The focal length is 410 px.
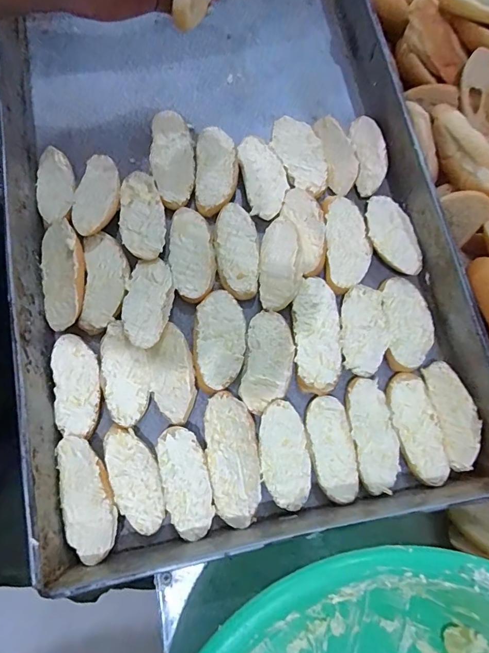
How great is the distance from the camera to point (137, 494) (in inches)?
13.16

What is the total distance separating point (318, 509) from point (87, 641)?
80.5cm

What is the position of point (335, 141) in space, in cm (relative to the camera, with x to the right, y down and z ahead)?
(9.1, -18.6, 41.3)

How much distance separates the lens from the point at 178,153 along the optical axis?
0.411 m

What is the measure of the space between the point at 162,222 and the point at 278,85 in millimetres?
219

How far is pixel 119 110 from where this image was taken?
0.432 meters

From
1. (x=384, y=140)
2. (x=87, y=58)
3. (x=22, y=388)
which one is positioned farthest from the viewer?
(x=87, y=58)

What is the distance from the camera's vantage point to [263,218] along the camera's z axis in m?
0.406

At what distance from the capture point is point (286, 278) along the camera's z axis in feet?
1.232

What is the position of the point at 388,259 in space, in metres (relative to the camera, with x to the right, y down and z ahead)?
(0.132, -0.061, 0.382)

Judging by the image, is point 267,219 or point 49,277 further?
point 267,219

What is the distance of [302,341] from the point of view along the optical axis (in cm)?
37.4

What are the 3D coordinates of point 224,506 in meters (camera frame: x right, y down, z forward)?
(-0.016, 0.148, 0.336)

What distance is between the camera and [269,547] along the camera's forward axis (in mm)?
352

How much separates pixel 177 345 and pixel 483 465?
277 millimetres

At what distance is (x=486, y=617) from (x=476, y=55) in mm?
443

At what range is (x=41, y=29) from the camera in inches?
17.58

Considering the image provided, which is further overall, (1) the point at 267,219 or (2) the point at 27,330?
(1) the point at 267,219

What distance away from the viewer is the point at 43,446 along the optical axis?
0.319 metres

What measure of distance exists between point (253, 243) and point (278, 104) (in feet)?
0.570

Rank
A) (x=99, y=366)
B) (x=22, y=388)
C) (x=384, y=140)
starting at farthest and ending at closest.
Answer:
(x=384, y=140) > (x=99, y=366) > (x=22, y=388)

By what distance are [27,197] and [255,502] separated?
1.110 ft

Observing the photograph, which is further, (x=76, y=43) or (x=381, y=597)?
(x=76, y=43)
